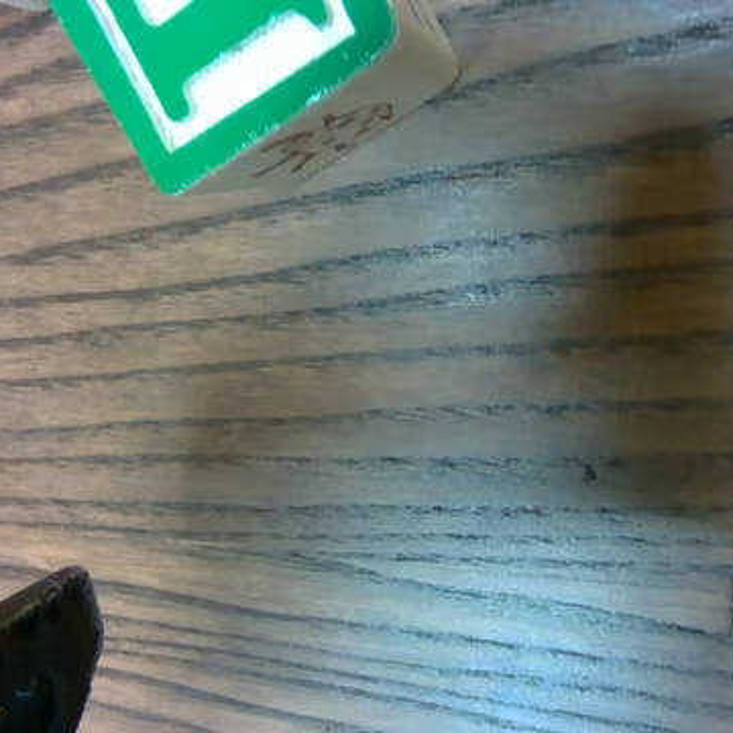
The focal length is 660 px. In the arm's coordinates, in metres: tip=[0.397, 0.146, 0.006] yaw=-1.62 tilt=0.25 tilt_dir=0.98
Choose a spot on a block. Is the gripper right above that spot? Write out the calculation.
Block: pixel (253, 84)
Where the gripper would land: (432, 549)
Gap right in the picture: about -0.012 m
Gap up in the picture: about 0.068 m
Picture right, in the arm's axes = (cos(yaw), sin(yaw)) = (cos(-1.62), sin(-1.62)) = (-0.049, -0.999)
Picture up, in the arm's axes = (-sin(yaw), cos(yaw)) = (0.999, -0.049)
Move = gap right * picture right + gap up * picture up = -0.012 * (-0.049, -0.999) + 0.068 * (0.999, -0.049) = (0.069, 0.009) m
Target = tip + move = (0.397, 0.146) + (0.069, 0.009) = (0.466, 0.155) m
Distance to move = sqrt(0.069^2 + 0.009^2) = 0.070 m
Lined up (within 0.02 m)? 0.070 >= 0.02, so no
